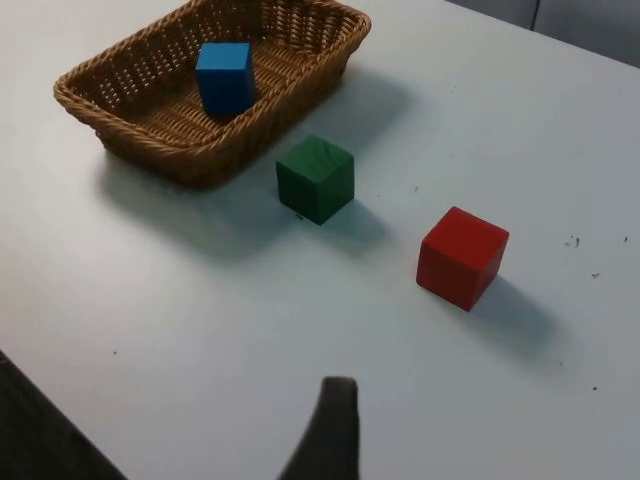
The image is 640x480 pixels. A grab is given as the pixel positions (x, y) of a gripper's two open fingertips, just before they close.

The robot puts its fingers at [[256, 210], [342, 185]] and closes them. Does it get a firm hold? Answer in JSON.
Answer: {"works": false, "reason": "finger_hits_object"}

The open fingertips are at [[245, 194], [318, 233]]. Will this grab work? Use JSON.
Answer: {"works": false, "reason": "misses"}

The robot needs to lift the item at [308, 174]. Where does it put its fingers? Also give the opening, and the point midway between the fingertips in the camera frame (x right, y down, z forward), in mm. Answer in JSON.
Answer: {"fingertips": [[273, 176], [339, 209]], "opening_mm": 74, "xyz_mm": [-12, -58, 542]}

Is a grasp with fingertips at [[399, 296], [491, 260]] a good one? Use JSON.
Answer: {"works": false, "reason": "finger_hits_object"}

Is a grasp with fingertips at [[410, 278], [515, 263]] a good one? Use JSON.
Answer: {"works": true}

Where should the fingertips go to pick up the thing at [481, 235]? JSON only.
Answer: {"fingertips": [[407, 266], [512, 260]]}

